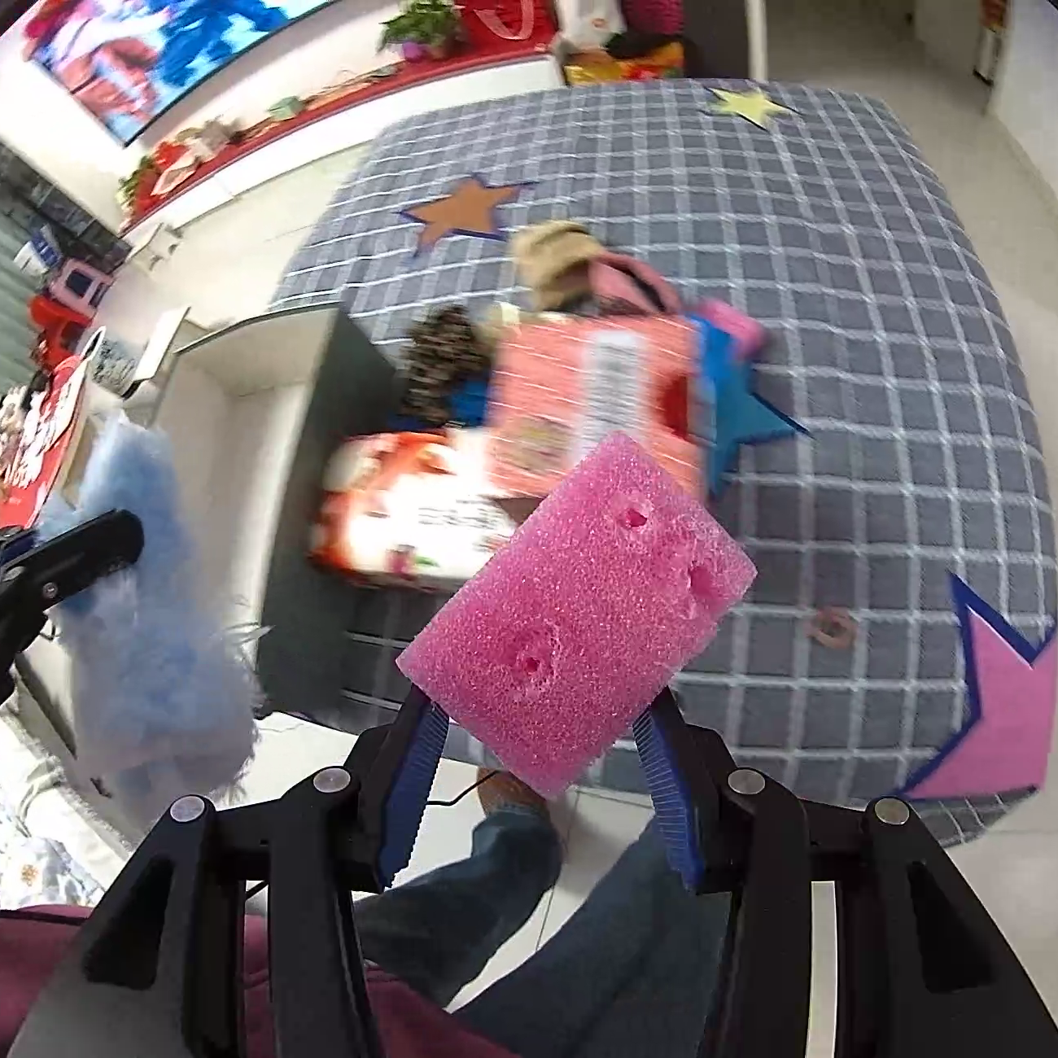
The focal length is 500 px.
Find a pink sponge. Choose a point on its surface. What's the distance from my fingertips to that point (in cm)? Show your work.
Where the fingertips would meet: pixel (543, 694), depth ~ 12.9 cm
Pink sponge: pixel (618, 578), depth ~ 10.1 cm
Forward = object depth - fingertip depth = 10.1 - 12.9 = -2.8 cm
Right of the fingertips ~ 1.5 cm
Down from the fingertips ~ -3.2 cm
Distance = sqrt(forward**2 + right**2 + down**2) = sqrt((-2.8)**2 + 1.5**2 + (-3.2)**2) = 4.5 cm
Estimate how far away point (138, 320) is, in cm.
172.3
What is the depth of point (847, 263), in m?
0.31
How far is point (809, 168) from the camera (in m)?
0.34
